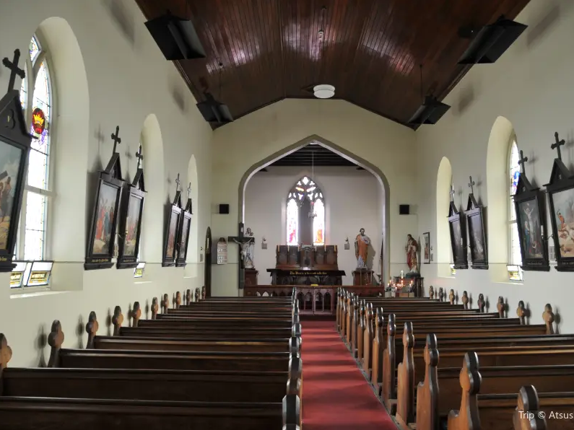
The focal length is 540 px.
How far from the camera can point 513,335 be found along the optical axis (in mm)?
5502

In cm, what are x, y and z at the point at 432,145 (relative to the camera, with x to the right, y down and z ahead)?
(312, -149, 1148)

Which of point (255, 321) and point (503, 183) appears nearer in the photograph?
point (255, 321)

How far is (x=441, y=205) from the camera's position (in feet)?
36.6

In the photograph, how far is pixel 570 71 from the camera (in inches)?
229

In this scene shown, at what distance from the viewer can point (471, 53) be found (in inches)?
257

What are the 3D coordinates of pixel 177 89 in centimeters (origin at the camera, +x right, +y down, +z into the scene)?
(-188, -216, 925)

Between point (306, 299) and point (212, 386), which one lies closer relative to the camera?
point (212, 386)

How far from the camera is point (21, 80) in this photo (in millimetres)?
4061

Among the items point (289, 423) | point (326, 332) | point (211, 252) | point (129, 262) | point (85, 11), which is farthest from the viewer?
point (211, 252)

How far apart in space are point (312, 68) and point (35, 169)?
22.6 feet

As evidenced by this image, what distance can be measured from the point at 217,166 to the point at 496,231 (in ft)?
22.6

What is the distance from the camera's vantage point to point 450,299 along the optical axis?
9.64 meters

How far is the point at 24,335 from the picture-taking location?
413cm

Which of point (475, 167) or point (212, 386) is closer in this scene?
point (212, 386)

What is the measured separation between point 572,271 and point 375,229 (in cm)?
1242

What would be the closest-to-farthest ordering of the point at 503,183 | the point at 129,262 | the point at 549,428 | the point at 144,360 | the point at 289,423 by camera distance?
the point at 289,423 < the point at 549,428 < the point at 144,360 < the point at 129,262 < the point at 503,183

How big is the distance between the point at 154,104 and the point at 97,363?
15.2 feet

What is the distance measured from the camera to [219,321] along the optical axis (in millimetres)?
6214

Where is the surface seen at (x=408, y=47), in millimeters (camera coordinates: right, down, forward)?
(1958, -2697, 8679)

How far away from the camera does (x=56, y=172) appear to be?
5.33 m

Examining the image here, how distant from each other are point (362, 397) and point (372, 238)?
12827mm

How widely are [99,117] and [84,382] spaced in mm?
3183
